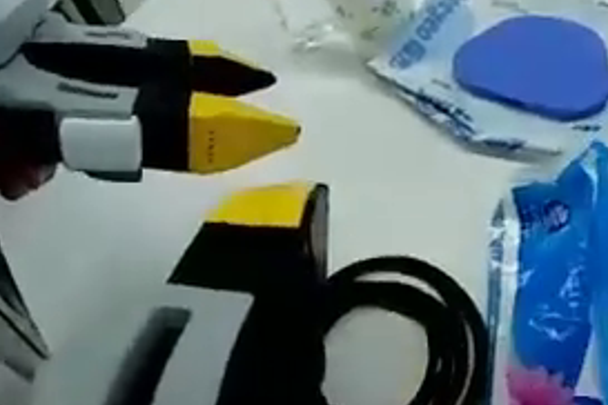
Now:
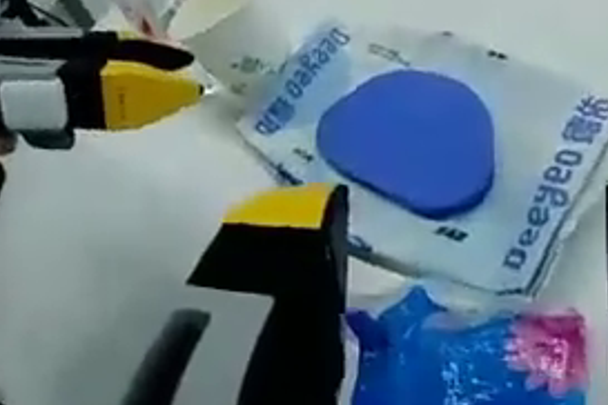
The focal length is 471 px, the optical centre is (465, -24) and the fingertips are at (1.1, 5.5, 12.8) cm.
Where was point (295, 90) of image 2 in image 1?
[424, 34]
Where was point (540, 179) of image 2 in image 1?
out of view
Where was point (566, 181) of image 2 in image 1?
out of view
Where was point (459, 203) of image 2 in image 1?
[590, 107]
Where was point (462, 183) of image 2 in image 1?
[590, 93]
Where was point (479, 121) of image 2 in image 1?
[597, 48]
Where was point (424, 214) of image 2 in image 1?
[560, 118]
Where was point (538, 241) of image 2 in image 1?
out of view
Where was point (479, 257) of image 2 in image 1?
out of view
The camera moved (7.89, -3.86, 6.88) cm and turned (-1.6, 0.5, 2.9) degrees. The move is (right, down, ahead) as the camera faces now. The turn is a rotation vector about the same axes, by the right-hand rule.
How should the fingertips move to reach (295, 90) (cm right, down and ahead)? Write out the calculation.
Same point in image 1: (424, 34)
Lens distortion: too large to triangulate
Estimated depth ≈ 28.4 cm
Right of the camera ≈ -11.0 cm
Down from the camera ≈ 7.4 cm
Offset = (right, down, depth) - fingertips = (-11.0, 7.4, 28.4) - (1.1, 5.5, 12.8) = (-12.1, 1.9, 15.6) cm
Between the fingers? no
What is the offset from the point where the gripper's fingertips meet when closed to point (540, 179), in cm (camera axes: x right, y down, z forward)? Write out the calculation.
Same point in image 1: out of view, so can't triangulate
Estimated depth ≈ 19.1 cm
Right of the camera ≈ 3.3 cm
Down from the camera ≈ 8.9 cm
Offset = (right, down, depth) - fingertips = (3.3, 8.9, 19.1) - (1.1, 5.5, 12.8) = (2.2, 3.4, 6.3) cm
Between the fingers? no
